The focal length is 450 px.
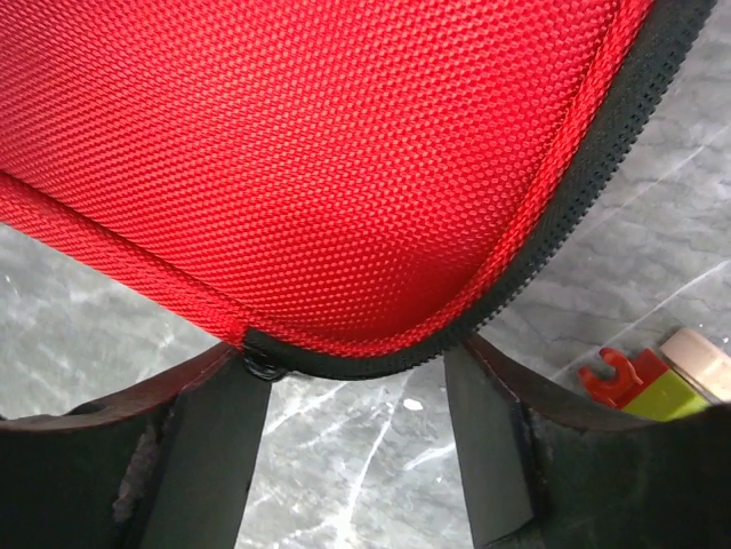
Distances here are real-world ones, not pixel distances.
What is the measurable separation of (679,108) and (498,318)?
9.8cm

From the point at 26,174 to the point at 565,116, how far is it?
0.117m

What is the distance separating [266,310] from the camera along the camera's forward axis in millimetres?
98

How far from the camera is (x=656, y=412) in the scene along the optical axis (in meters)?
0.138

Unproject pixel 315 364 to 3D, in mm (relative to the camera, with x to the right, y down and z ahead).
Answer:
(-13, 20, 100)

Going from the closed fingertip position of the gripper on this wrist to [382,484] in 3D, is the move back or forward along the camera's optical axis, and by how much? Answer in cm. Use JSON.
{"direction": "forward", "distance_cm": 6.0}

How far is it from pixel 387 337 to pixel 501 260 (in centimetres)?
2.9

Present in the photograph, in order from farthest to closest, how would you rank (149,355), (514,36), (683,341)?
(149,355)
(683,341)
(514,36)

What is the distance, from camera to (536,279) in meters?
0.177

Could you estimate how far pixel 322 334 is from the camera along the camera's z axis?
98mm

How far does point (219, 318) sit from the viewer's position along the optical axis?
0.103 m

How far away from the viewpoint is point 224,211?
9.4cm

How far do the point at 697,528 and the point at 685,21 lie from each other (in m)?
0.071

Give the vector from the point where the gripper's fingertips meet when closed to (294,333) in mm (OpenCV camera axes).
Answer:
(-12, -5, -50)

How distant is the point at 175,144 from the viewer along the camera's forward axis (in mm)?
92

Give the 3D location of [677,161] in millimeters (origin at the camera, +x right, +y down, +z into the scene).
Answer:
(108, -39, 159)

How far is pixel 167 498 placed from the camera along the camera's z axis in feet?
0.236

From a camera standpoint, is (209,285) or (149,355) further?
(149,355)

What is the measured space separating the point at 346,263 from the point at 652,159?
132 mm

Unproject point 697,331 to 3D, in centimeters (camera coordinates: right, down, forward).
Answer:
(12.3, 2.2, 16.9)

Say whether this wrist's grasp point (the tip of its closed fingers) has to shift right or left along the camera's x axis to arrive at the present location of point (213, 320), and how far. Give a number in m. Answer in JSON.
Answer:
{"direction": "left", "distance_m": 0.032}

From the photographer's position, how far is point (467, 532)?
0.674 feet

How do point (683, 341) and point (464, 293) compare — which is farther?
point (683, 341)

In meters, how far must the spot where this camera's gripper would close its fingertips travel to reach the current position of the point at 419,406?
0.068

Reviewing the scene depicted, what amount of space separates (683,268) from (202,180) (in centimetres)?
16.8

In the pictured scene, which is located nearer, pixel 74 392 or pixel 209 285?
pixel 209 285

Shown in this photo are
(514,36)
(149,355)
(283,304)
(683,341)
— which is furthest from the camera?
(149,355)
